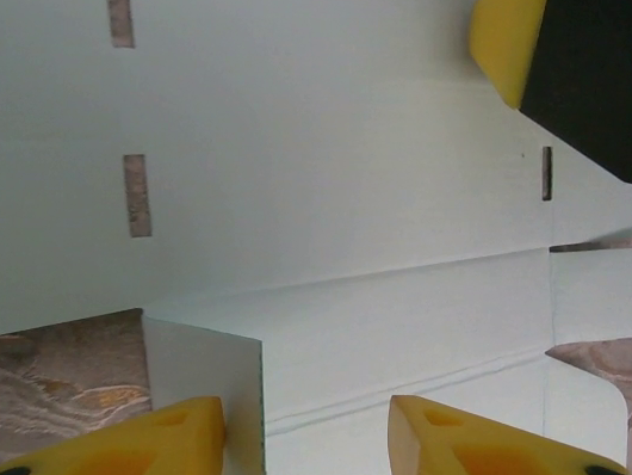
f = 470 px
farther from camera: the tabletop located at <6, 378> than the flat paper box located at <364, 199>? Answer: No
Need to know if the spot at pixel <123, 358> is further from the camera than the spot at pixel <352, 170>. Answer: No
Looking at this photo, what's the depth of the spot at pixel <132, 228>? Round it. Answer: The spot at pixel <132, 228> sits about 11 centimetres away.
